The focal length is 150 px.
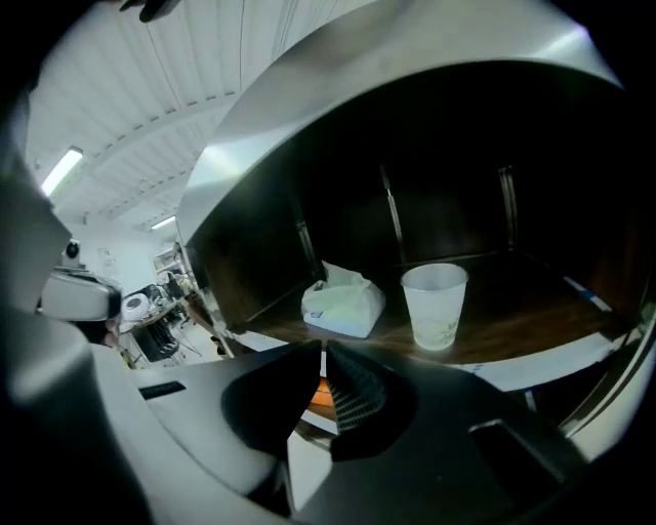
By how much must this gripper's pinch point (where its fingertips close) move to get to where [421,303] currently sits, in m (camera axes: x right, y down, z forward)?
(0.098, -0.014, 0.027)

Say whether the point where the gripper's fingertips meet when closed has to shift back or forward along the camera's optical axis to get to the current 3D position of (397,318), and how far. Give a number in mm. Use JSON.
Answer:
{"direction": "forward", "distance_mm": 122}

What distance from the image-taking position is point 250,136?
0.093 metres

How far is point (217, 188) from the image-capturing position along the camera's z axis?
0.444 ft

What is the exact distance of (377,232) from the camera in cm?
45.4

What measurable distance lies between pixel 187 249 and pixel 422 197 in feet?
1.935

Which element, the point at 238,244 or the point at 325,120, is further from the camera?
the point at 238,244

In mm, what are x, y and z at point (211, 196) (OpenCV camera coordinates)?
(-134, -77, 146)

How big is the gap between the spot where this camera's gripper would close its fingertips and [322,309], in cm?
15.4

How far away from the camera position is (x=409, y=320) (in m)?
0.213

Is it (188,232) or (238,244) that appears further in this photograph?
(238,244)

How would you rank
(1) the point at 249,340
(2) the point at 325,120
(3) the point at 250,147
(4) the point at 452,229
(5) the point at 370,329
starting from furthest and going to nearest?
1. (4) the point at 452,229
2. (1) the point at 249,340
3. (5) the point at 370,329
4. (3) the point at 250,147
5. (2) the point at 325,120

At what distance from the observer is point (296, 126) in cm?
7.7

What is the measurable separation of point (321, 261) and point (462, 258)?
1.544 ft

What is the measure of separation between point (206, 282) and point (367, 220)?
1.530ft

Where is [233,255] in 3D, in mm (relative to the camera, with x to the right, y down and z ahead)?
(-250, -18, 373)

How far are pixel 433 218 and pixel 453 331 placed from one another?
0.334 meters

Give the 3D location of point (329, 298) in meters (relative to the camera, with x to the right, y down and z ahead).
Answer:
(0.003, 0.060, 0.251)

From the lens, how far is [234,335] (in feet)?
1.050

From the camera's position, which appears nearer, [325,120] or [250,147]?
[325,120]

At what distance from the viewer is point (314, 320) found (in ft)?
0.882

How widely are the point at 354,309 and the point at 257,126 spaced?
23.5 centimetres

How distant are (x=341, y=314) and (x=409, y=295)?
0.376 feet

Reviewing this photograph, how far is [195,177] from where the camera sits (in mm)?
153

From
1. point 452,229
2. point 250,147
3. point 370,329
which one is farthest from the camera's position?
point 452,229

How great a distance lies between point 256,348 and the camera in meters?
0.281

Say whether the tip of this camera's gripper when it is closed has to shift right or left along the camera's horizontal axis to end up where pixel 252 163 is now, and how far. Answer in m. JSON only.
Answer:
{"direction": "left", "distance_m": 0.052}
